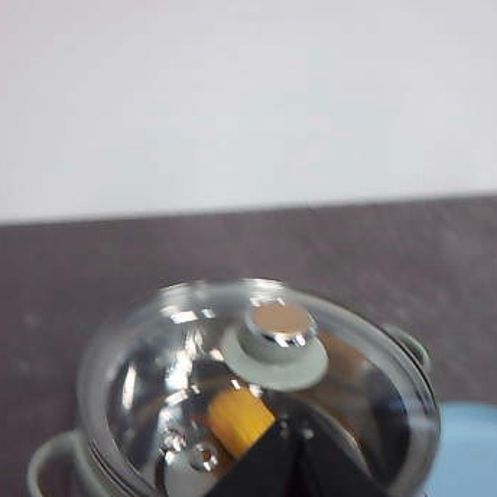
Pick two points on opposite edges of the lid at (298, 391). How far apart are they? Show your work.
Actual size: about 23.6 cm
Edge pixels: (80, 403), (428, 384)
Apparent size = sqrt((428 - 80)^2 + (403 - 384)^2) = 349 px
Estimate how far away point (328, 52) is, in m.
0.852
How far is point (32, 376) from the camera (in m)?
0.597
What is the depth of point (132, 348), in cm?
45.6
